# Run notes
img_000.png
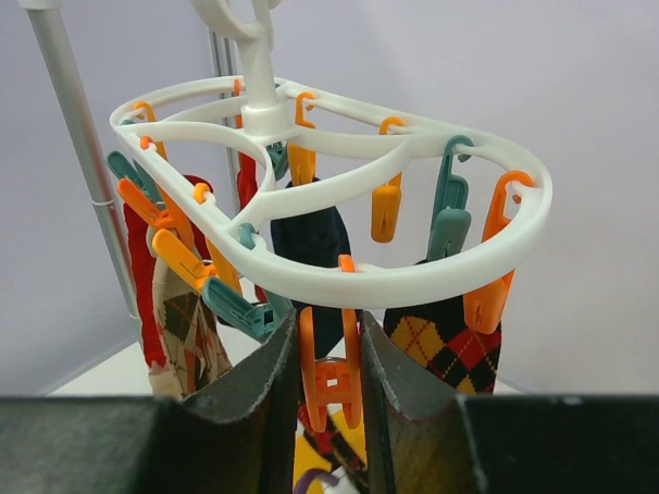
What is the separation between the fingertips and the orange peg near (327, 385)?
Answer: 2.4cm
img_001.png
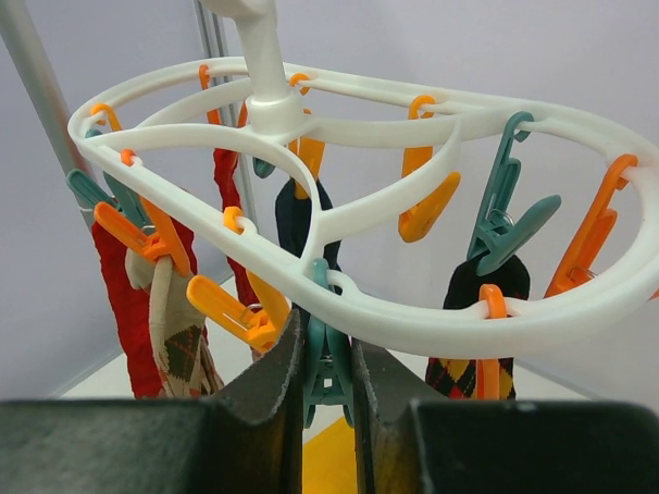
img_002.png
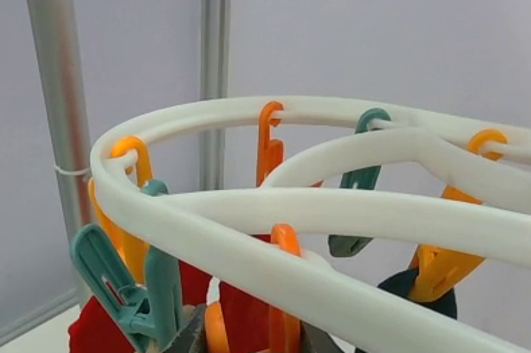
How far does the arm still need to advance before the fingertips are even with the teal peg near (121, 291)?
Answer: 1.8cm
